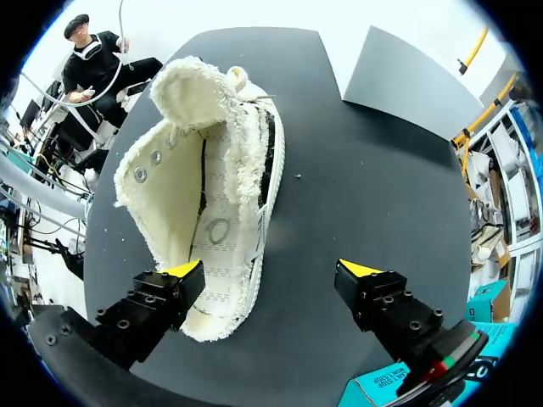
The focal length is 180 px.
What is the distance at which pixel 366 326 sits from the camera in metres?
0.060

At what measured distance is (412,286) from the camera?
0.154 meters

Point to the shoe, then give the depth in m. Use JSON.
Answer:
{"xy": [208, 204], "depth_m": 0.169}

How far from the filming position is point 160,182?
11.4 cm

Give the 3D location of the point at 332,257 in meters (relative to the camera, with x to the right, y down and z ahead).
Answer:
(0.060, 0.056, 0.167)

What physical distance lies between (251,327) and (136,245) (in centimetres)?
15.9

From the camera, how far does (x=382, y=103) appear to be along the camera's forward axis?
0.715ft

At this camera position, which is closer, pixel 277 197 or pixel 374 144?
pixel 277 197

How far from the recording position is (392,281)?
64 millimetres

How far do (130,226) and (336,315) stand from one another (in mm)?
257

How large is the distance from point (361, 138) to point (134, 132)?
0.349 metres

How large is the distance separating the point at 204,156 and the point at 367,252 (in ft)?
0.685

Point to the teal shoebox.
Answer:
(382,385)

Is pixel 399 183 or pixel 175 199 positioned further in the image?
pixel 399 183

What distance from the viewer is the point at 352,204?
18.4cm

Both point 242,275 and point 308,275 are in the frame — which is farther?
point 308,275

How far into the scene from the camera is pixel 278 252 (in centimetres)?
16.8

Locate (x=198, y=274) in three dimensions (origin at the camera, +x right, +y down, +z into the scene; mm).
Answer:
(-47, 47, 101)

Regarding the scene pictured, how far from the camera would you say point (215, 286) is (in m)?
0.145
